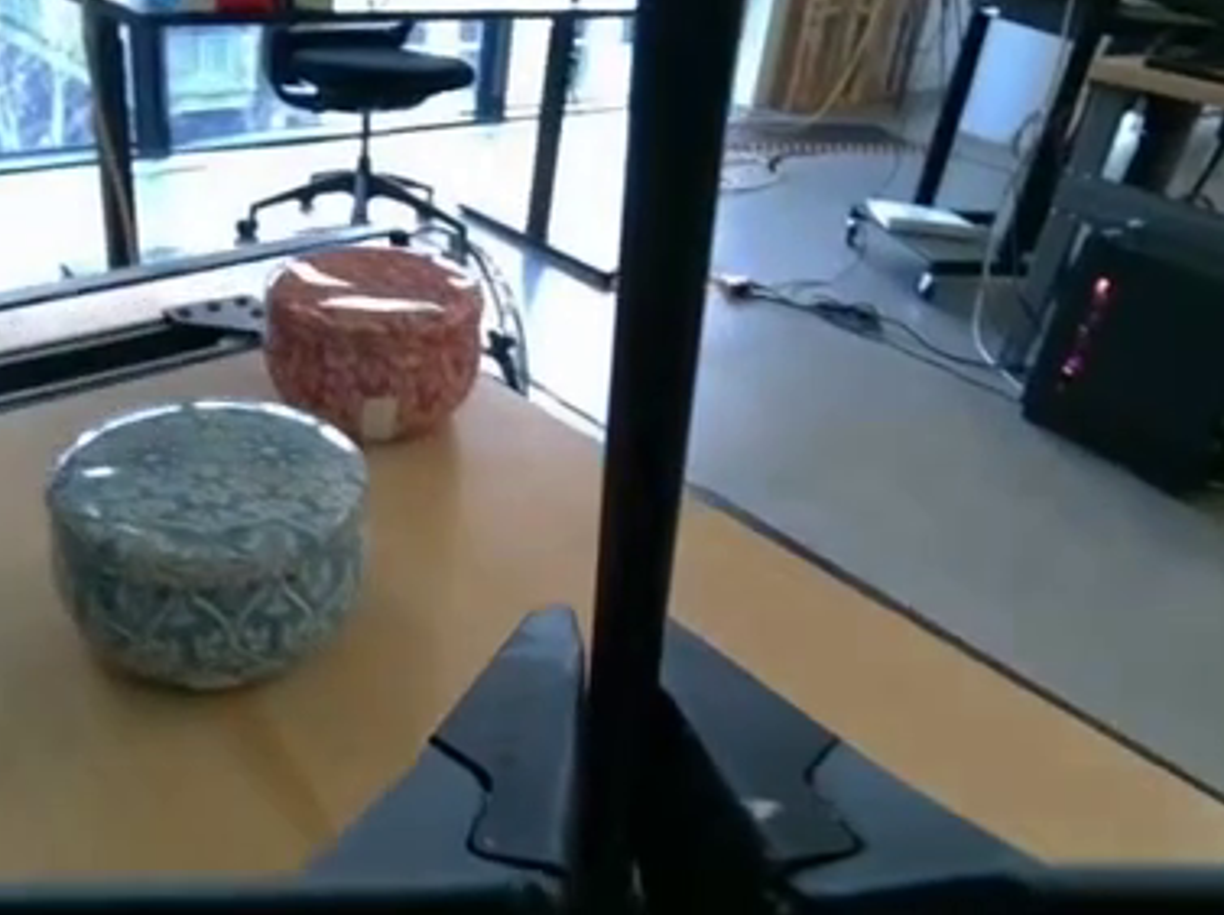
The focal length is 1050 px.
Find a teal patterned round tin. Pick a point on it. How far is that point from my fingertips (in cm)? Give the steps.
Where the fingertips would meet: pixel (615, 642), depth ≈ 10.9 cm
Teal patterned round tin: pixel (209, 488), depth ≈ 19.8 cm
Forward = object depth − fingertip depth = 19.8 − 10.9 = 8.9 cm
Right of the fingertips ≈ -6.8 cm
Down from the fingertips ≈ -1.4 cm
Total distance = √(forward² + right² + down²) = √(8.9² + (-6.8)² + (-1.4)²) = 11.3 cm
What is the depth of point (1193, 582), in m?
2.11
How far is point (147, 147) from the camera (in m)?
3.47
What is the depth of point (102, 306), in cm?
66.6
